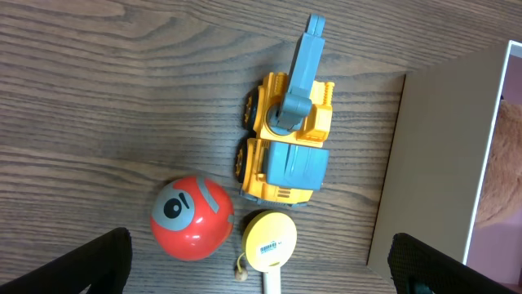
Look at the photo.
(1) Lateral shift needed to align the end effector with the brown plush? No need to be exact.
Solution: 17 cm right.
(2) Quick check: fingertips to the brown plush, along the approach axis, how far? No need to be exact.
Solution: 8 cm.
